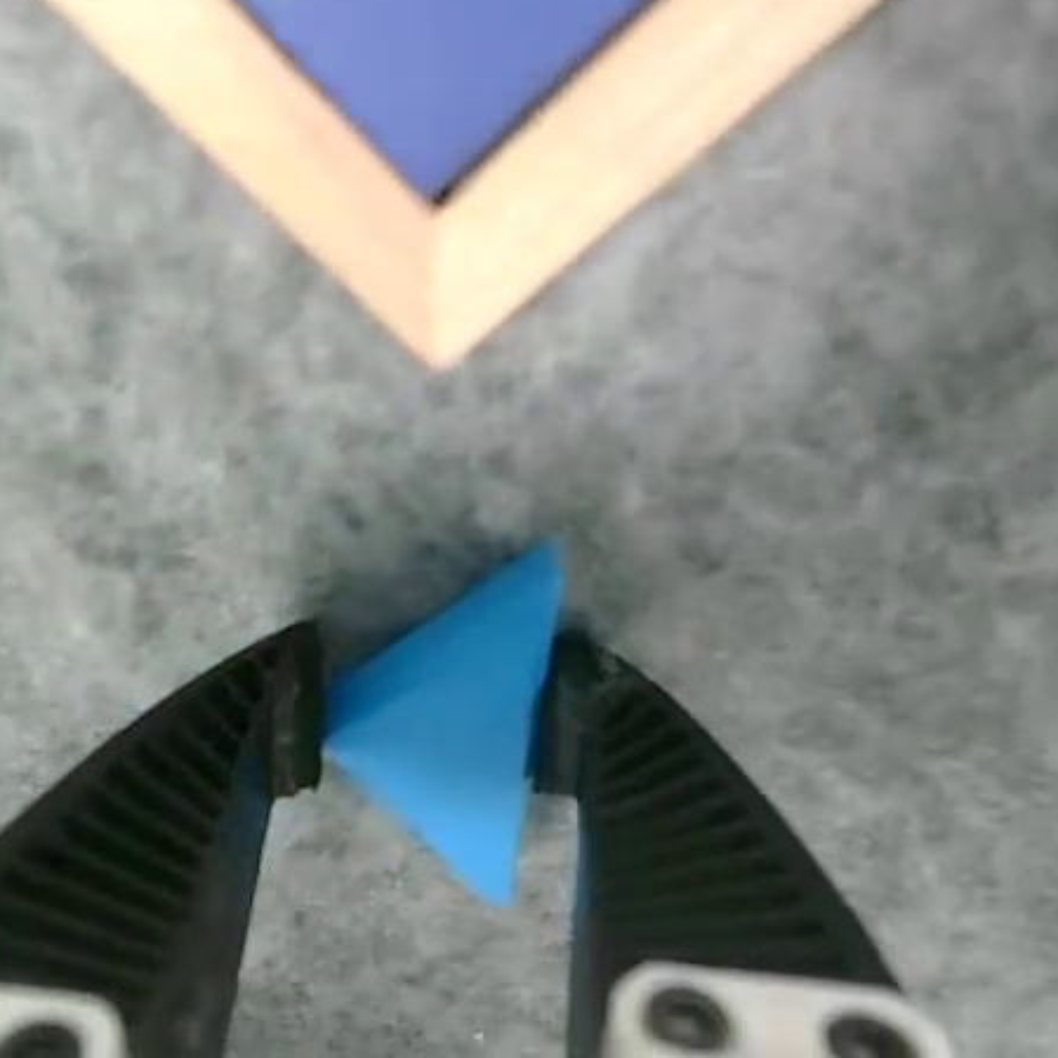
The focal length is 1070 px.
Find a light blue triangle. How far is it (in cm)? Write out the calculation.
Location: (453, 712)
Edge pixels: (330, 692), (530, 724)
Span in the image = sqrt((530 - 330)^2 + (724 - 692)^2) = 203 px
Real span ≈ 2.3 cm
Depth = focal length * real span / span in the image = 1070 * 2.3 / 203 = 12.1 cm
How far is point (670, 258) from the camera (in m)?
0.10
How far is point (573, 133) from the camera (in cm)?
8.3
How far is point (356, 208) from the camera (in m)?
0.09
